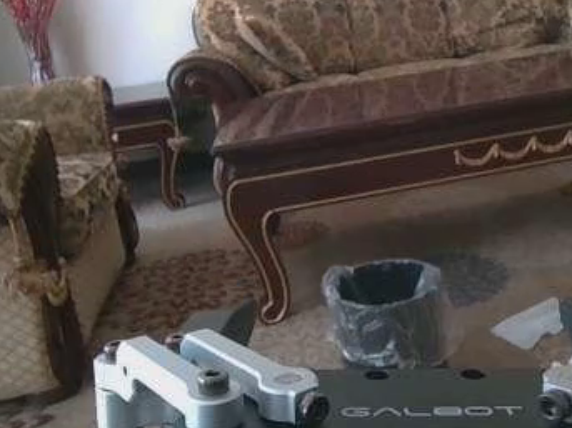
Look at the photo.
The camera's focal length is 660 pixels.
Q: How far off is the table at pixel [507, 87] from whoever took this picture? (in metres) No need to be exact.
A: Maybe 1.81 m.
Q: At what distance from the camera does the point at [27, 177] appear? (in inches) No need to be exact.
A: Somewhere near 56 in.
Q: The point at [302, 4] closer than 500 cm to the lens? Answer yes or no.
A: Yes
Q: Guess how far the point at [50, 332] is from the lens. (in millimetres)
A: 1581 mm or so.
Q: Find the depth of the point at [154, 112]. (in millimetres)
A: Close to 2896 mm.
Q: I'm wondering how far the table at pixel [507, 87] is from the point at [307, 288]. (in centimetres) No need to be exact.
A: Close to 84 cm.
